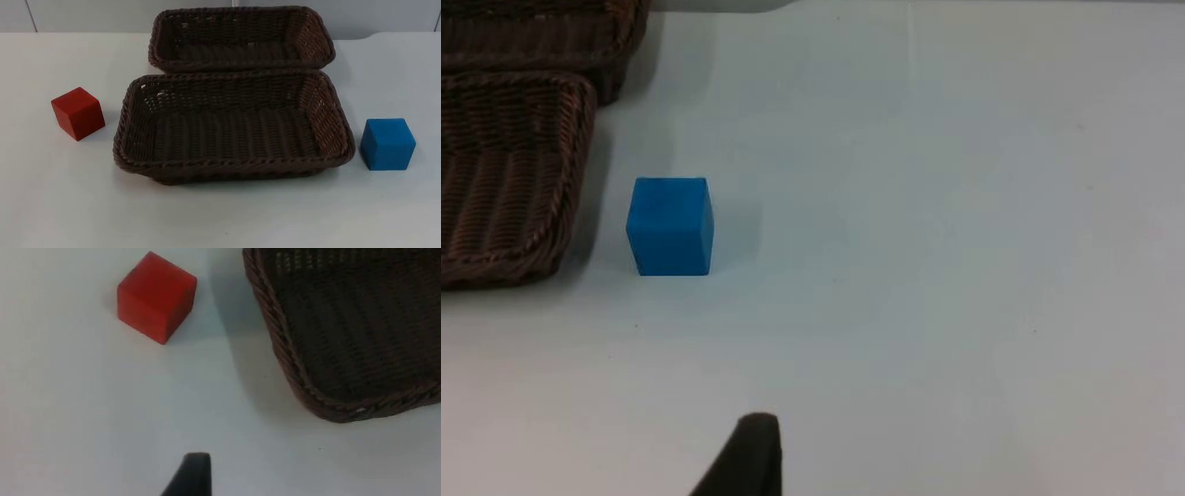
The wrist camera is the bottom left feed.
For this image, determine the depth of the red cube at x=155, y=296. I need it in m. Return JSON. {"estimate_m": 0.401}
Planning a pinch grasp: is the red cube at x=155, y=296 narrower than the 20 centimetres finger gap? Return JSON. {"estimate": true}
